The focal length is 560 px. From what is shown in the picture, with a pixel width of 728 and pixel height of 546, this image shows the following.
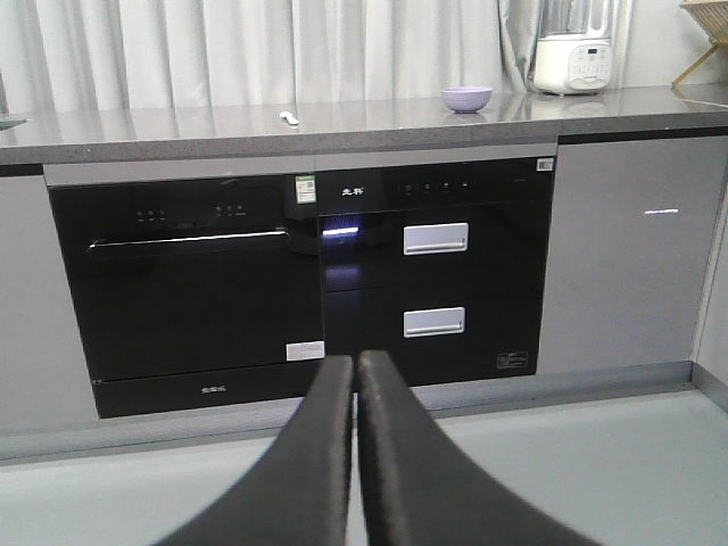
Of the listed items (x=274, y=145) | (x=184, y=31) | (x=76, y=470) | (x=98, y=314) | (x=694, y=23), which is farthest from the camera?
(x=694, y=23)

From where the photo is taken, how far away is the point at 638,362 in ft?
5.36

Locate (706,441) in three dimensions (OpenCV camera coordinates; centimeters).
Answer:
(93.3, 50.1, 150.1)

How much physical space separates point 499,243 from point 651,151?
16.63 inches

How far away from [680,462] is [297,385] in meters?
0.99

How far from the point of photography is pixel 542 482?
139.2 cm

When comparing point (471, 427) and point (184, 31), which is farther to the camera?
point (184, 31)

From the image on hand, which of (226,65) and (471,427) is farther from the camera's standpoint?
(226,65)

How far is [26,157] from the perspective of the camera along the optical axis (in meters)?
1.21

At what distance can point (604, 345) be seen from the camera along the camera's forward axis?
1.59 m

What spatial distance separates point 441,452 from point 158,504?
1446 millimetres

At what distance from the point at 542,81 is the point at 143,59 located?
4.116ft

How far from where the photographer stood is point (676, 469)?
1.42 m

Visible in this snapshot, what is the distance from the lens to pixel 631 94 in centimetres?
173.6

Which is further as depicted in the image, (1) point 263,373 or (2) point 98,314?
(1) point 263,373

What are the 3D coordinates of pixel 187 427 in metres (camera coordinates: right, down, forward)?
(-0.438, 0.472, 1.528)

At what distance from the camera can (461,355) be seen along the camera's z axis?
5.038 ft

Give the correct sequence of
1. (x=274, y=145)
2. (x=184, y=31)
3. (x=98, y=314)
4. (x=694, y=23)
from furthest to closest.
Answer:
(x=694, y=23) > (x=184, y=31) > (x=98, y=314) > (x=274, y=145)

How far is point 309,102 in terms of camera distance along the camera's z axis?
1.85 meters

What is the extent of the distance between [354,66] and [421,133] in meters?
0.66

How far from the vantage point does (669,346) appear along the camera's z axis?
1.63 meters

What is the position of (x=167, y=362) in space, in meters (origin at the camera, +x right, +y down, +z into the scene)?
(-0.460, 0.280, 1.432)

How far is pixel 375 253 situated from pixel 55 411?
89.8cm
